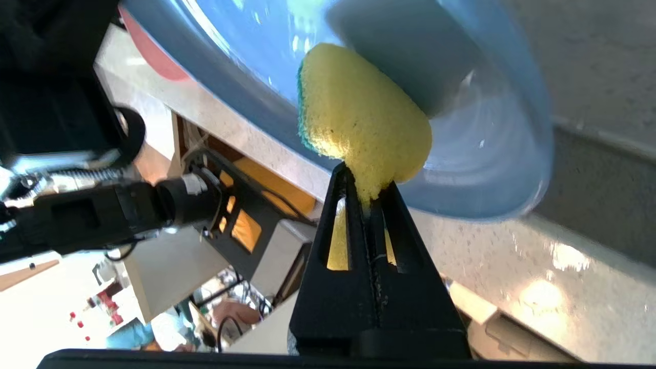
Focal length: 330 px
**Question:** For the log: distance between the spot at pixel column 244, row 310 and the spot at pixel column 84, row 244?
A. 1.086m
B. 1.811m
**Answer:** B. 1.811m

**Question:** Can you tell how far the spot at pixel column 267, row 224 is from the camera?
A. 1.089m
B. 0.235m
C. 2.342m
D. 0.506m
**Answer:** D. 0.506m

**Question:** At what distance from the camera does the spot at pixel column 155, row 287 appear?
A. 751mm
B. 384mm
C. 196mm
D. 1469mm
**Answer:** D. 1469mm

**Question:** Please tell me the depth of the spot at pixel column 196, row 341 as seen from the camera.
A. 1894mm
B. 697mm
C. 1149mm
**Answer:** A. 1894mm

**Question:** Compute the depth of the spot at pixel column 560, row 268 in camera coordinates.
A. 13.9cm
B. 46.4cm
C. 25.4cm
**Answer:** C. 25.4cm

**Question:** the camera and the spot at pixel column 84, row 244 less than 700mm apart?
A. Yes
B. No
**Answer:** A. Yes

